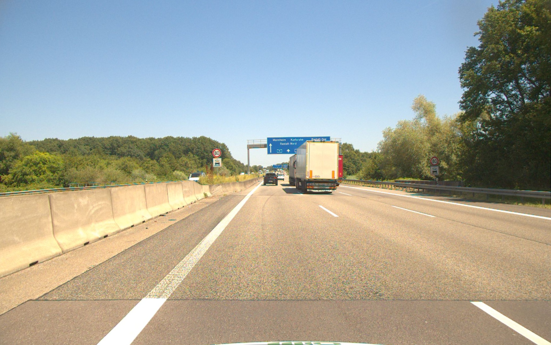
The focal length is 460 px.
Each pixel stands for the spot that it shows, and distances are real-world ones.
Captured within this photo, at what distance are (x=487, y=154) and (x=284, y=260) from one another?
33.8 meters

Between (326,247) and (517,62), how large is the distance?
1052 inches

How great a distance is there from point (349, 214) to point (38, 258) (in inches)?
491

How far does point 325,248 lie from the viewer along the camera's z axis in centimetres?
982

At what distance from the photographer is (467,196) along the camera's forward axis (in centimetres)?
3099

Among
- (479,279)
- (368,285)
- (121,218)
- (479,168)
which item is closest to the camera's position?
(368,285)

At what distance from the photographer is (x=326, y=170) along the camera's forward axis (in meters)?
35.3

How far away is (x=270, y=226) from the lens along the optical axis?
13.8m

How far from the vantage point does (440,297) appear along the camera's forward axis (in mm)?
5832

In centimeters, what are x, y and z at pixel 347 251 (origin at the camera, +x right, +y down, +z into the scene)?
(136, 157, 931)

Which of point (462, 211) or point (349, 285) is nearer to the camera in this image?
point (349, 285)

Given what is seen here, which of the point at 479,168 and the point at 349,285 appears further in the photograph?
the point at 479,168

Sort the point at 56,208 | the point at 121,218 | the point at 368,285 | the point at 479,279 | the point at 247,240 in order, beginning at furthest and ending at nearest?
the point at 121,218 > the point at 247,240 > the point at 56,208 > the point at 479,279 > the point at 368,285

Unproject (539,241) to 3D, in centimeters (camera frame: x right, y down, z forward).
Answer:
(613, 162, 1095)

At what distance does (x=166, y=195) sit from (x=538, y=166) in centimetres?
2586

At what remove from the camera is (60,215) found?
9.41 meters

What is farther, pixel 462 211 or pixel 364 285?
pixel 462 211

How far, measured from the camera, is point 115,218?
12.7m

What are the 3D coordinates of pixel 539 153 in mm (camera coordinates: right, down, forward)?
(17258, -1015, 30804)

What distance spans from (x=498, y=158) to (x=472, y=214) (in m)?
21.6

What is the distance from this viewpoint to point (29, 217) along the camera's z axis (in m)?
8.21

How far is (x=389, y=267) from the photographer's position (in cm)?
778

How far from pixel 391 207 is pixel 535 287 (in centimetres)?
1542
